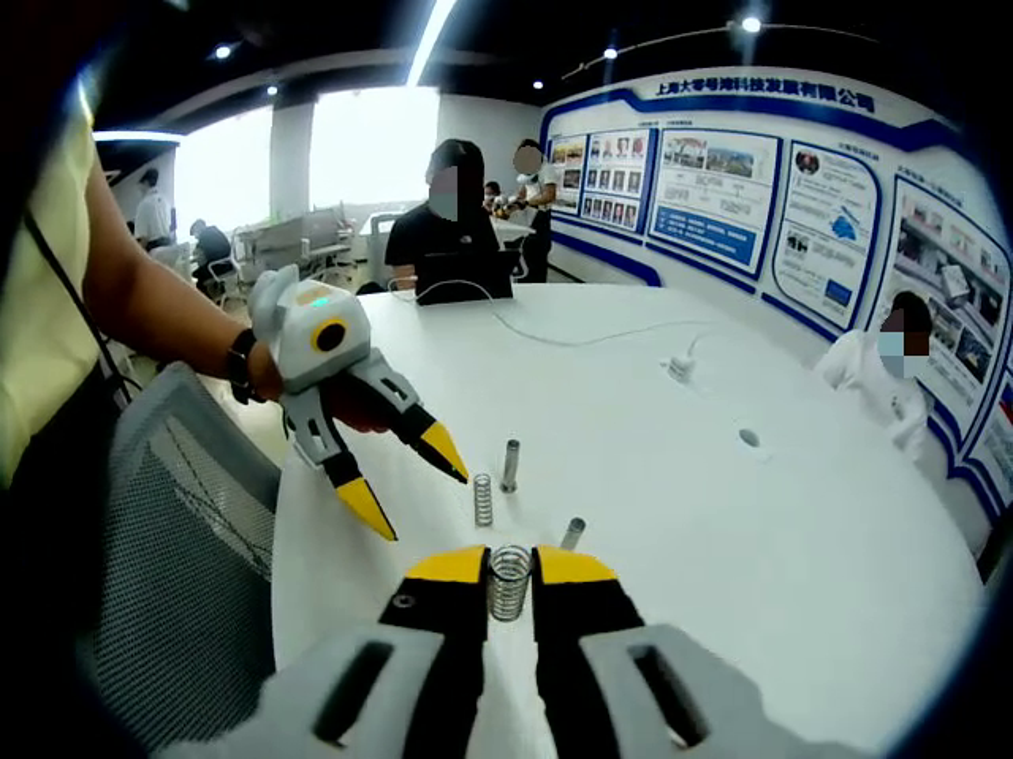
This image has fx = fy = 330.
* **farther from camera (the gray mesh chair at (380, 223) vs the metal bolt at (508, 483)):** the gray mesh chair
